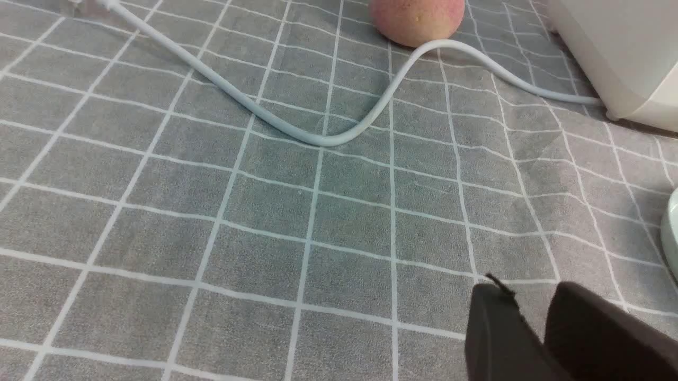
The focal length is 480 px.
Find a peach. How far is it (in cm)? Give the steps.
Location: (416, 18)
Edges: (373, 23), (460, 23)
Span in the image = 460 − 373 = 87 px
Real span ≈ 7.3 cm
Depth = focal length × real span ÷ span in the image = 480 × 7.3 ÷ 87 = 40.3 cm
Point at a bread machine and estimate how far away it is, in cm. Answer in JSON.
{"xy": [625, 53], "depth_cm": 41.6}
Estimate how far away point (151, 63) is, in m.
0.305
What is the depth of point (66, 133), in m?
0.244
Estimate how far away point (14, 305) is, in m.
0.179
